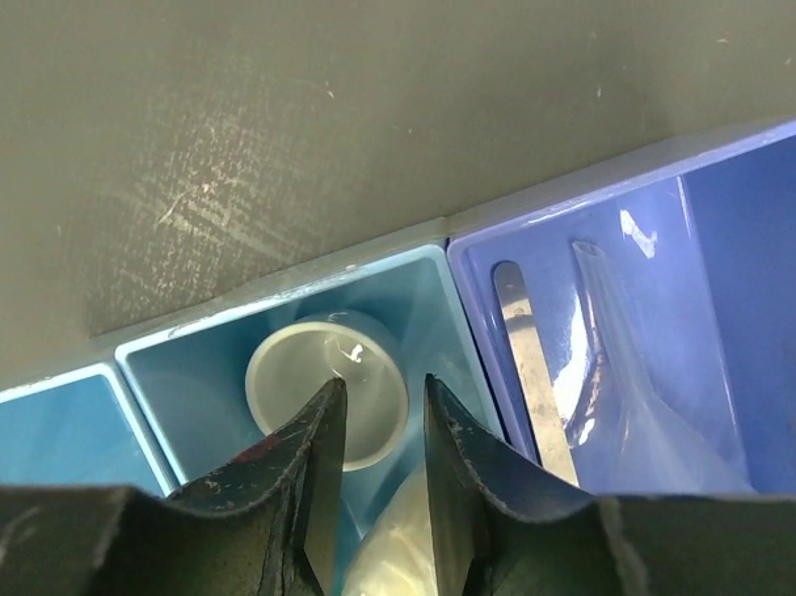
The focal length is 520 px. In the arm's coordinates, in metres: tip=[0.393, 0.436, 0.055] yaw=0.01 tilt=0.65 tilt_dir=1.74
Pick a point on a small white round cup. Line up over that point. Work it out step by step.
Small white round cup: pixel (294, 381)
Where the gripper would land: (385, 388)
Gap right in the picture ≈ -0.027 m
Gap up in the picture ≈ 0.001 m
Picture right, in the arm's axes = (cos(yaw), sin(yaw)) = (cos(0.01), sin(0.01)) = (1.000, 0.010)
Picture up, in the arm's axes = (-sin(yaw), cos(yaw)) = (-0.010, 1.000)
Move = gap right × picture right + gap up × picture up = -0.027 × (1.000, 0.010) + 0.001 × (-0.010, 1.000) = (-0.027, 0.001) m
Target = tip + move = (0.393, 0.436) + (-0.027, 0.001) = (0.366, 0.437) m
Length of the move = √((-0.027)² + 0.001²) = 0.027 m
Lined up before moving (within 0.02 m)? 0.027 ≥ 0.02, so no
